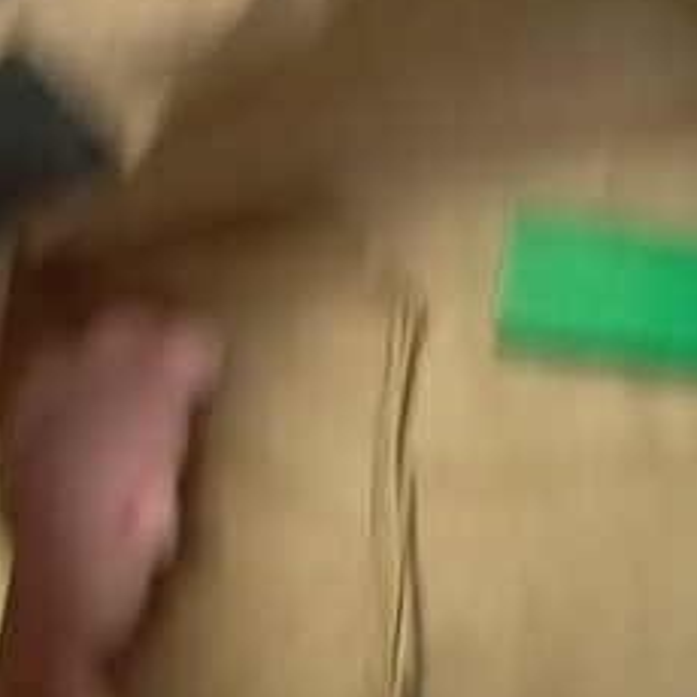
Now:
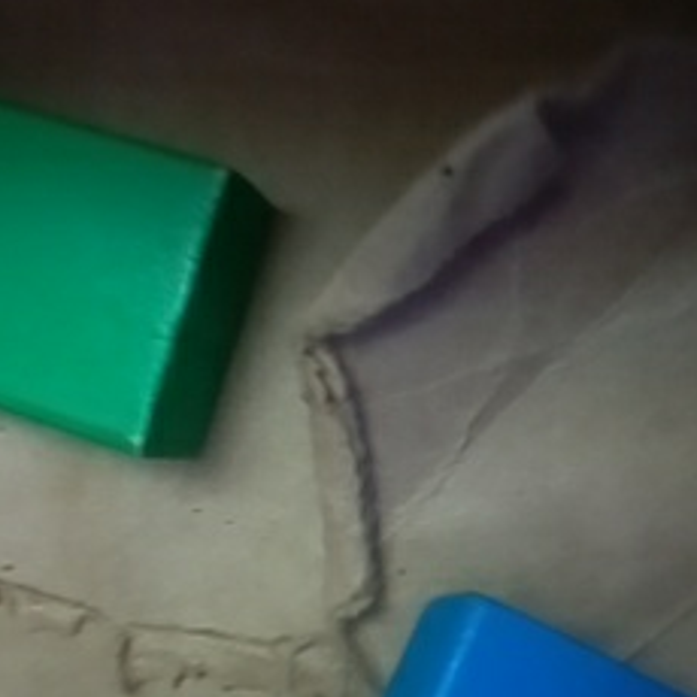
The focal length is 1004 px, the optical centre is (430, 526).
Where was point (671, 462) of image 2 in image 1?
out of view
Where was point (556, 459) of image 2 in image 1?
out of view
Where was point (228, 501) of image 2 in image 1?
out of view
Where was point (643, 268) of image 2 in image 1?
out of view
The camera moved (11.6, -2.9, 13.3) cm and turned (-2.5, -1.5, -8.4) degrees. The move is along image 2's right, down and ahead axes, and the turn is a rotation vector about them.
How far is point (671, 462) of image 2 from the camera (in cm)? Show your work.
Same point in image 1: out of view, so can't triangulate
Depth by eye ≈ 10.3 cm
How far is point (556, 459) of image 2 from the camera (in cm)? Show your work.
Same point in image 1: out of view, so can't triangulate
Depth by eye ≈ 10.4 cm
